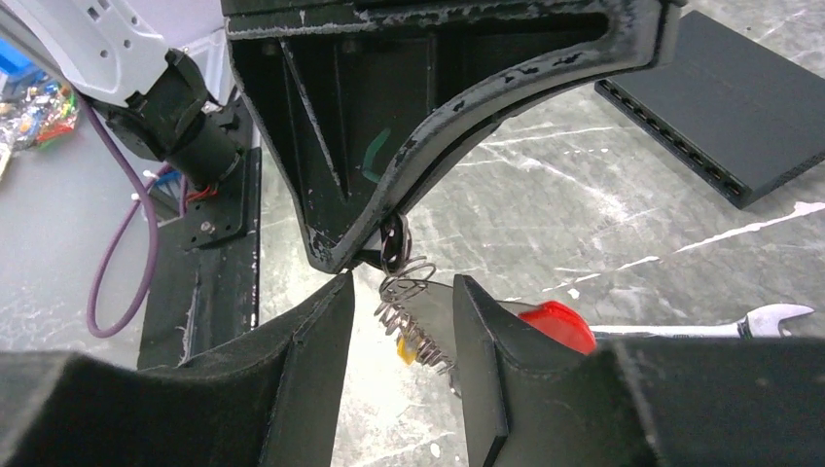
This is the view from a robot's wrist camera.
Input: The wrench, left or right of the fingertips, and how much (cm)? Format: JSON Positive means left.
Output: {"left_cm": -20.9}
Input: The black box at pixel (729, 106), left or right of the fingertips, and how much (cm)? Format: JSON Use signs: + is left.
Output: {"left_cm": -23.1}
Input: If the hand keeps moving straight where it points, how far until the fingertips are level with the black box (cm)? Format: JSON
Output: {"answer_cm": 18.6}
Input: Is the wrench beyond where the jaws end up after a 9 centimetres advance along their pointing direction? Format: JSON
Output: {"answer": false}
